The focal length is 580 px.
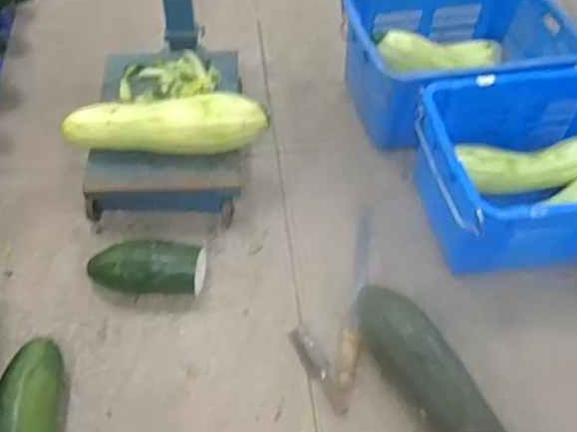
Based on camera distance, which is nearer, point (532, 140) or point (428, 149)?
point (428, 149)

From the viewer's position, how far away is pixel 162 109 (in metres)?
1.61

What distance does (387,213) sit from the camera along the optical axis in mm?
1722

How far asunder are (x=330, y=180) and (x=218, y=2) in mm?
989

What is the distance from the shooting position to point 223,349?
154.2cm

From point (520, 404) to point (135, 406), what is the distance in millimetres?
953

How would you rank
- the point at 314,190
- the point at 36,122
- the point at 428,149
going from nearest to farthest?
the point at 428,149
the point at 314,190
the point at 36,122

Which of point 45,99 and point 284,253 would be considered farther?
point 45,99

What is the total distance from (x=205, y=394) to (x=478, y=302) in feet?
2.48

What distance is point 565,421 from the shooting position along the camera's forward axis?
1.49 meters

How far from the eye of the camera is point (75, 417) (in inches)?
55.91

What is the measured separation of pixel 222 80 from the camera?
1.90 metres

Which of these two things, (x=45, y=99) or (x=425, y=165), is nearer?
(x=425, y=165)

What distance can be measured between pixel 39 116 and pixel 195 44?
623 millimetres

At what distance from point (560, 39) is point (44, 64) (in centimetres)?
179.2

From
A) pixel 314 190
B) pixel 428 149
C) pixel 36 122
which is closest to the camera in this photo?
pixel 428 149

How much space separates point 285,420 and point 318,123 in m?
0.98

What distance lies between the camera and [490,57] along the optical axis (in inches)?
78.62

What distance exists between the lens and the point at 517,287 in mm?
1619

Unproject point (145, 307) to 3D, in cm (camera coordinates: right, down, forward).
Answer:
(-39.2, 24.9, 159.9)

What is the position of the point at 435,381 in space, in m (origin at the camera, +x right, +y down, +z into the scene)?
(0.337, 0.380, 1.397)

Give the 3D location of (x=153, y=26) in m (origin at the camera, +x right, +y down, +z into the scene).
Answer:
(-0.511, -0.721, 2.146)

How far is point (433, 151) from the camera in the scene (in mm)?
1556
